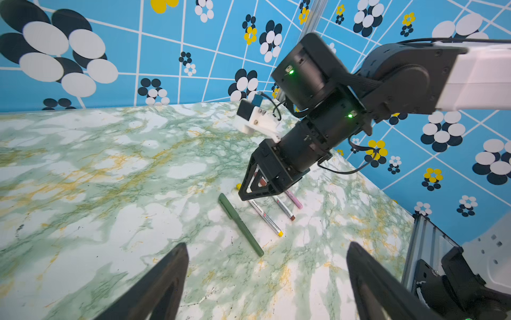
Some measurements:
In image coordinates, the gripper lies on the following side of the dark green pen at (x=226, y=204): right.
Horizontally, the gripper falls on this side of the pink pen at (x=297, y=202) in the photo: left
